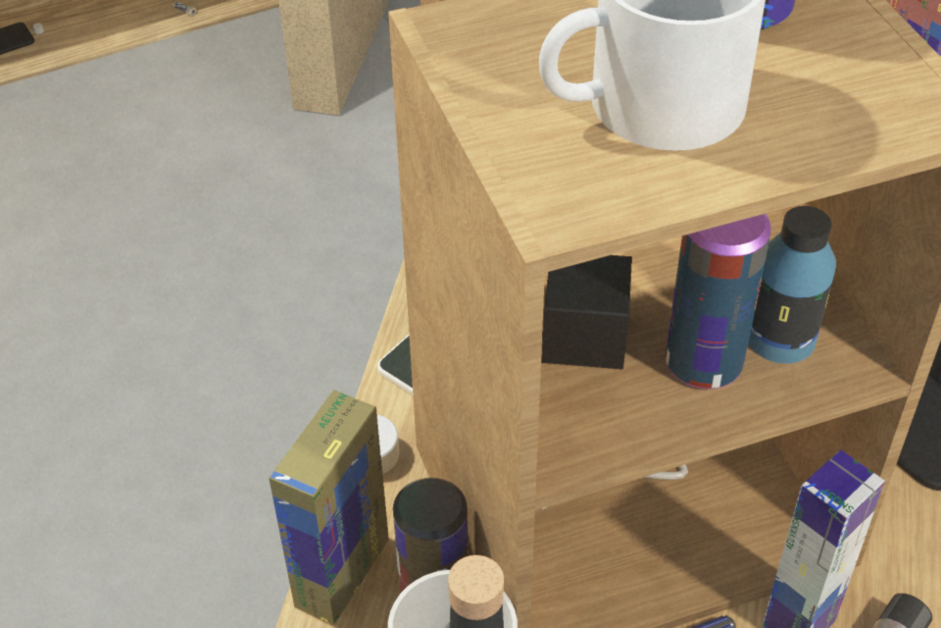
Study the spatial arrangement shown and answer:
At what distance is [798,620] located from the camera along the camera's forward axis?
1027 millimetres

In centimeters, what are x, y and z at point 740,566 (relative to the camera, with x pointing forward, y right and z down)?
(109.4, 21.2, 19.8)

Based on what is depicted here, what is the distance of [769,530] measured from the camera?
1116 mm

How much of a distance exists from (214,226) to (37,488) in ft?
1.857

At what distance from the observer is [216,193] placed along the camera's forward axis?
2.396 m

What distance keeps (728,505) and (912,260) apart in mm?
313

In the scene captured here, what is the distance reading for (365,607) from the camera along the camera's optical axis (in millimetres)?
1085

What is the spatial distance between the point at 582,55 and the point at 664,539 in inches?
17.46

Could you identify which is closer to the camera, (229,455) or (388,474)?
(388,474)

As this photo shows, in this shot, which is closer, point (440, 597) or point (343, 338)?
point (440, 597)

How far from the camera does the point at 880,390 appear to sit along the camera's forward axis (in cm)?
93.5

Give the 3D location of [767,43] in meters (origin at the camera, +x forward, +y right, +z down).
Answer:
(0.839, 0.179, -0.163)

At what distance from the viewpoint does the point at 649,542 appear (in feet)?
3.641

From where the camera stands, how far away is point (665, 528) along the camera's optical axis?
3.670 feet

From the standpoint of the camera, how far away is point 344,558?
1046mm

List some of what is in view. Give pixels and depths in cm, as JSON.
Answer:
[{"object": "cube", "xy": [588, 313], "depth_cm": 91.1}]

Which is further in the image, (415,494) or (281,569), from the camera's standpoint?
(281,569)

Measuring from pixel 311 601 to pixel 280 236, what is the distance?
1320mm
